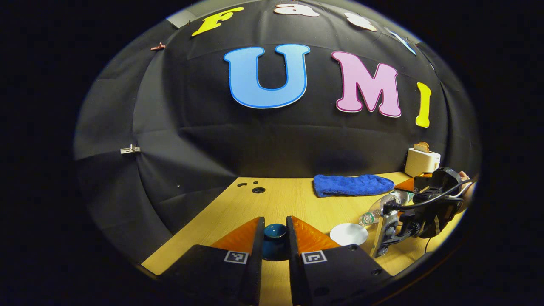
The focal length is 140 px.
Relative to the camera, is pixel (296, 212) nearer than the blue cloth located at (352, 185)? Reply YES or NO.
YES

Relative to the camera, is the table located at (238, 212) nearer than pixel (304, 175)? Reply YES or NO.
YES

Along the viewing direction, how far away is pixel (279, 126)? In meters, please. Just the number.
0.512

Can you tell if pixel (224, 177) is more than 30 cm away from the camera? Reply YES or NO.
YES

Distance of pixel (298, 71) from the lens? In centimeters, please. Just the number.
41.1

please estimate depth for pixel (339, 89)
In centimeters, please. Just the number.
41.9

